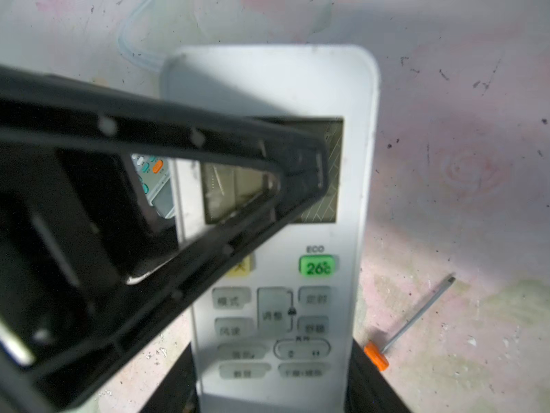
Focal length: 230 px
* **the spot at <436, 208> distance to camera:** 180 millimetres.
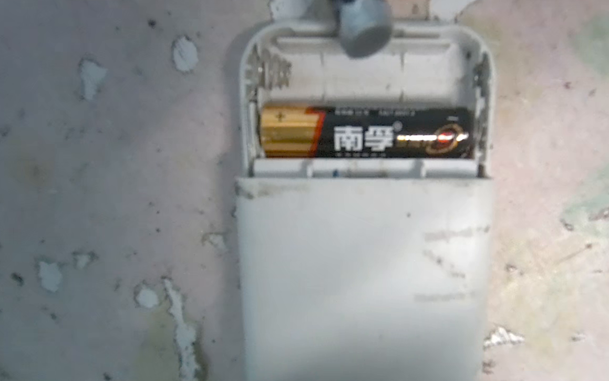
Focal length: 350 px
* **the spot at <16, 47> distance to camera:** 98 millimetres.
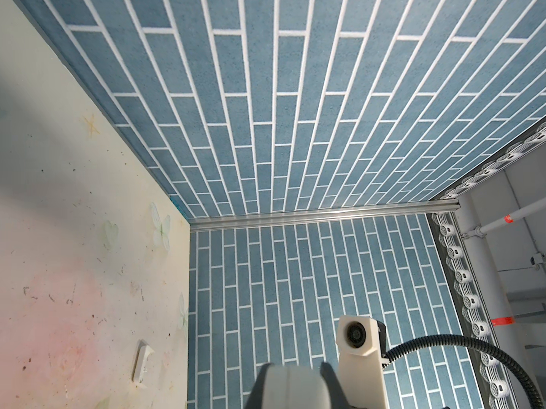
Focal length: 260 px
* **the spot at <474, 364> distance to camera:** 688 millimetres.
